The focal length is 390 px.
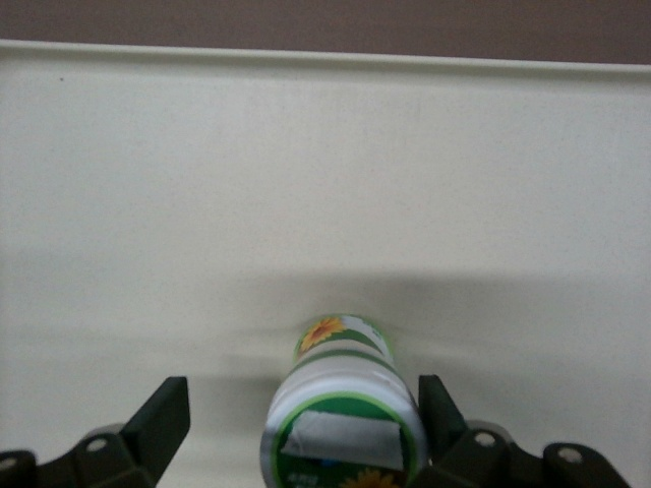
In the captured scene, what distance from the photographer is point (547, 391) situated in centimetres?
20.5

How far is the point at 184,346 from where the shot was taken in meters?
0.208

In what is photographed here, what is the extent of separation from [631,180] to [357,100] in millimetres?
143

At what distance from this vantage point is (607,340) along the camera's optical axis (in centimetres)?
20.2

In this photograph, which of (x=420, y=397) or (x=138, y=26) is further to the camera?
(x=138, y=26)

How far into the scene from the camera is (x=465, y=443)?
9.4cm

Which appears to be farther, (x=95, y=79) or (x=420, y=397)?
(x=95, y=79)

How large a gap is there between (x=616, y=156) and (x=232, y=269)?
20.3 centimetres

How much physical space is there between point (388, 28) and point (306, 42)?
0.134 ft

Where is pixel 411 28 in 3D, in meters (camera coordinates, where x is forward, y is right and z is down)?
(0.193, 0.040, -0.107)

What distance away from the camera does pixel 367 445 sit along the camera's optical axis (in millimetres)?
120

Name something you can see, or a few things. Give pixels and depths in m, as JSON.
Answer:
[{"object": "green gum", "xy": [344, 407], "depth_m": 0.120}]

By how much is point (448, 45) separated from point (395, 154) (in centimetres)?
5.9

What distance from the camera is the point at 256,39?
0.195 metres

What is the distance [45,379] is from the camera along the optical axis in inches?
8.31

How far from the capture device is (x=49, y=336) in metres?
0.209

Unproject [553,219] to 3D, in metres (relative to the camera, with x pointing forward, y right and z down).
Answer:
(0.198, 0.114, -0.013)
